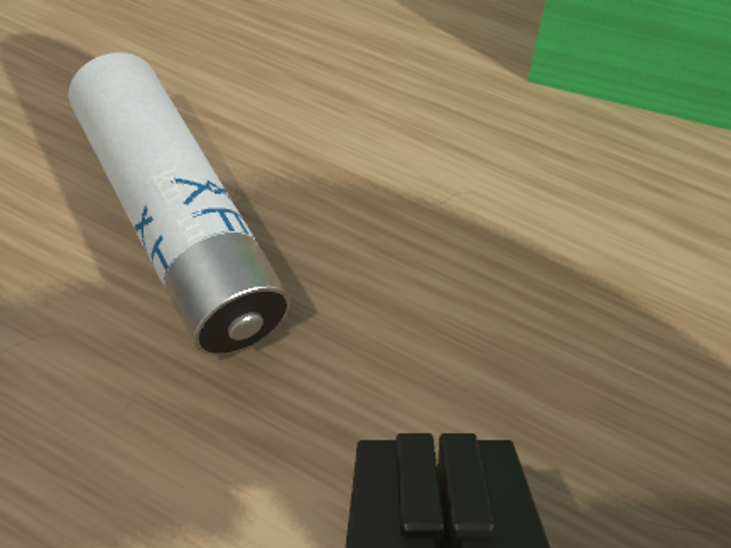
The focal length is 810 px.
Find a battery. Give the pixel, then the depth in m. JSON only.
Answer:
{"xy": [178, 206], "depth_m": 0.144}

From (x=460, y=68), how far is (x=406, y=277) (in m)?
0.059

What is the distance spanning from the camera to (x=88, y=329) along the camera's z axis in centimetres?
15.1

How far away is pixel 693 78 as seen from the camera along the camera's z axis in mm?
170

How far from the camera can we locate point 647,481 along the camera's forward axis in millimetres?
135

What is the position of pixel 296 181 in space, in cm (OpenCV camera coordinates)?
(-1.4, -1.9, 17.0)

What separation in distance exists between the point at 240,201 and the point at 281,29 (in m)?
0.052

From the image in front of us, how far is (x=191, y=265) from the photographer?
0.452ft

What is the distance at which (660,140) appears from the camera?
0.578 ft

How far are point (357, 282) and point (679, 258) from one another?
64 millimetres

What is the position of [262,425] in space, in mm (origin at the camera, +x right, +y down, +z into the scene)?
(-18, 26, 141)

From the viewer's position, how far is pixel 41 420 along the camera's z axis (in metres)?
0.141

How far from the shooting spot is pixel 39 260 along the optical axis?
159 millimetres

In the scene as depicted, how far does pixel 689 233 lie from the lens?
16.3 centimetres

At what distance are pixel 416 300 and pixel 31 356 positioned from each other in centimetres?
7.1
